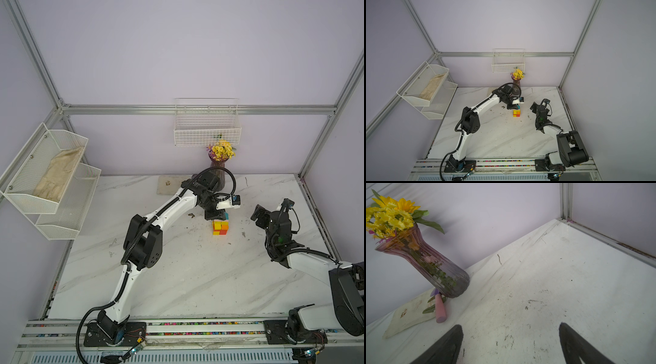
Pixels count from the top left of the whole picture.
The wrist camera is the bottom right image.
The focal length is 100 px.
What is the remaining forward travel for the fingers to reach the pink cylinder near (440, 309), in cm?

17.1

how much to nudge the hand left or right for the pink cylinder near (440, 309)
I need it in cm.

left: 21.1

